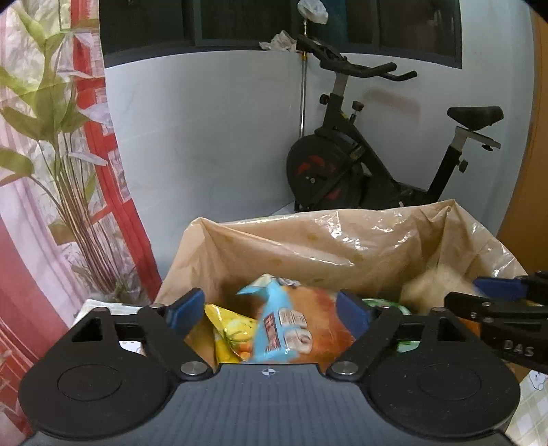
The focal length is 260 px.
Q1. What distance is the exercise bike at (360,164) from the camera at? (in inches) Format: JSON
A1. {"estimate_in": 43.4}

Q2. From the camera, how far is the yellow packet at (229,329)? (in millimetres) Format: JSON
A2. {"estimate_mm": 190}

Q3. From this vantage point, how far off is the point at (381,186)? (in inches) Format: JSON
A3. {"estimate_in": 41.2}

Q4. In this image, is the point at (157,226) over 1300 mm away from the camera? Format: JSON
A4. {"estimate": false}

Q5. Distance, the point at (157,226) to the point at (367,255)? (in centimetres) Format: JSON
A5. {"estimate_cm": 96.8}

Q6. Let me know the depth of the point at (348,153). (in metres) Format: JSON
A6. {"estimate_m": 1.071}

